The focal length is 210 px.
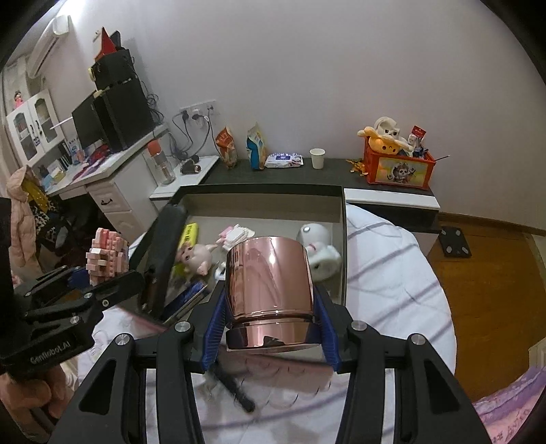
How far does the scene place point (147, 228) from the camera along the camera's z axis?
1028mm

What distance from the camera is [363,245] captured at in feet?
0.890

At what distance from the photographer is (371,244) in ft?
0.884

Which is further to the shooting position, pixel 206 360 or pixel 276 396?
pixel 276 396

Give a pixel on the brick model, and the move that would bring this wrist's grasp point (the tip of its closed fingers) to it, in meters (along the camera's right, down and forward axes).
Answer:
(105, 255), offset (-0.122, -0.020, -0.009)

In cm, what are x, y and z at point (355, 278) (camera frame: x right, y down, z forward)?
(10.6, 5.5, 24.2)

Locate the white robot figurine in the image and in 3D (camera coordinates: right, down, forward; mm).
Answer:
[318,249], at (53, 16, 220)

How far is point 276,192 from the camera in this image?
1.031ft

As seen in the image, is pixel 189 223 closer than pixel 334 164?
Yes

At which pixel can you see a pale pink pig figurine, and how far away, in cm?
[196, 258], 25.0 cm

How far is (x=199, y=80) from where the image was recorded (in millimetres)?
852

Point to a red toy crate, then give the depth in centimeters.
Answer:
(398,168), 76.6 centimeters

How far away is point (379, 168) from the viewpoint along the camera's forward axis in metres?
0.799

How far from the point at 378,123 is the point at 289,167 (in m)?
0.499

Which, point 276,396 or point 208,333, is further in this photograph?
point 276,396

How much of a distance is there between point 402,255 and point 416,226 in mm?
719

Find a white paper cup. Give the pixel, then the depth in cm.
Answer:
(316, 158), 95.3 cm

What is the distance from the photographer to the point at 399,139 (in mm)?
690

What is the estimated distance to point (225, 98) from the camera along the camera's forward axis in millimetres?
920

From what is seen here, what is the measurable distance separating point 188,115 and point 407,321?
128.5 cm

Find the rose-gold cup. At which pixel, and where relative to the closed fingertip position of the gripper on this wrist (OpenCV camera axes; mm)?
(270,287), offset (-1, -14, -43)

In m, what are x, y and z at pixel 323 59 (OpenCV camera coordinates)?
(0.244, -0.789, 0.686)

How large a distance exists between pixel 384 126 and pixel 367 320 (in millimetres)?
802
